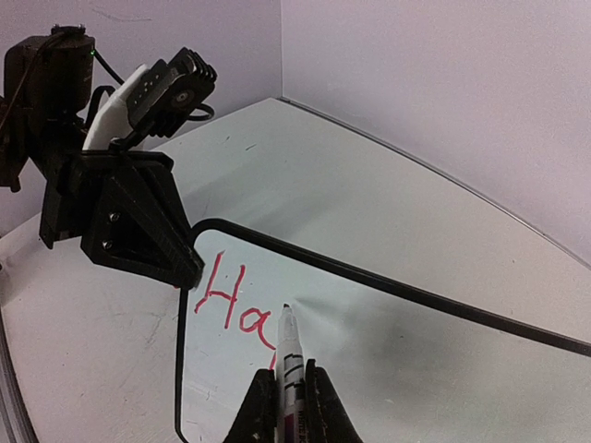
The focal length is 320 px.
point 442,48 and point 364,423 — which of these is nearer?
point 364,423

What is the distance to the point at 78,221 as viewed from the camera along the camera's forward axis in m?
0.17

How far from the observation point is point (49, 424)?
22.8 cm

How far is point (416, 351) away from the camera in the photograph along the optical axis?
0.13 metres

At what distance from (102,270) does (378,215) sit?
15.69 inches

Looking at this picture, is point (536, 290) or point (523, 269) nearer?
point (536, 290)

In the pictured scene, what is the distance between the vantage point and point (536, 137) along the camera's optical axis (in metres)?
0.39

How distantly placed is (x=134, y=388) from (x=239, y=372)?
18.1cm

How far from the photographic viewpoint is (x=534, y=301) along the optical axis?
0.33 metres

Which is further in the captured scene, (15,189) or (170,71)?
(15,189)

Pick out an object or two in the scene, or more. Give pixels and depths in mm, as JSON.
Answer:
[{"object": "board", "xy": [424, 370], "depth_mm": 133}, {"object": "white marker", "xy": [290, 355], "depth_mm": 102}]

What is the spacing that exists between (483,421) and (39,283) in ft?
1.71

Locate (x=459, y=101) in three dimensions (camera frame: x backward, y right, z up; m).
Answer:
(-0.467, 0.293, 0.209)

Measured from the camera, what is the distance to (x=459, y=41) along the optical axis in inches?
16.10

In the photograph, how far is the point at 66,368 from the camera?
10.94 inches

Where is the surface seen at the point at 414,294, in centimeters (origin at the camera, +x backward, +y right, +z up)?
(-13.1, 5.6, -3.2)

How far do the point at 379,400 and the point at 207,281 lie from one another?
11.5 centimetres

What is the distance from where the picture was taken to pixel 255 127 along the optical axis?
2.113 feet
